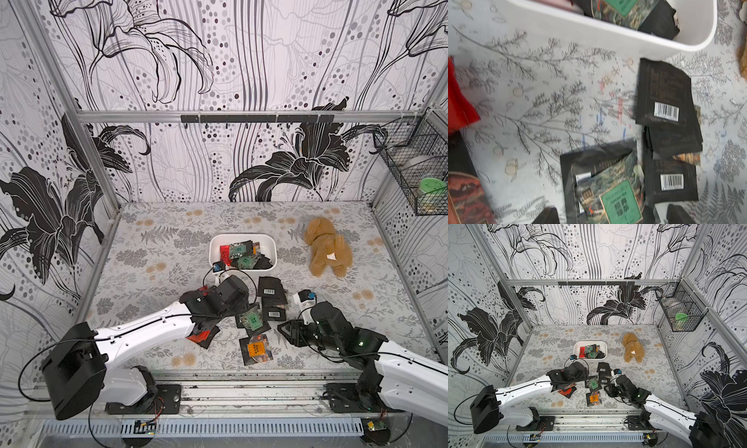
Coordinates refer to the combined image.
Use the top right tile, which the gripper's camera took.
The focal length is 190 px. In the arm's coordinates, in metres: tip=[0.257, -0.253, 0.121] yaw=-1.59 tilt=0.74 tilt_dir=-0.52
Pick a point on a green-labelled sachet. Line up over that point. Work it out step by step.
Green-labelled sachet: at (621, 208)
Where the gripper would land: (566, 177)
Error right in the image: about 0.060 m
Error up in the image: about -0.034 m
Image right, in the arm's axes = (cos(yaw), sin(yaw)) = (cos(-1.59), sin(-1.59)) = (-0.019, -1.000)
Image up, in the arm's axes = (-sin(yaw), cos(yaw)) = (1.000, -0.019)
Move = error right * image right + error up * image up = 0.060 * (-0.019, -1.000) + (-0.034) * (1.000, -0.019) = (-0.035, -0.059) m
Target = tip + move = (0.257, -0.253) + (-0.035, -0.059) = (0.222, -0.312) m
Length of the move = sqrt((-0.035)^2 + (-0.059)^2) = 0.069 m
Lined up before moving (within 0.02 m)? 0.069 >= 0.02, so no
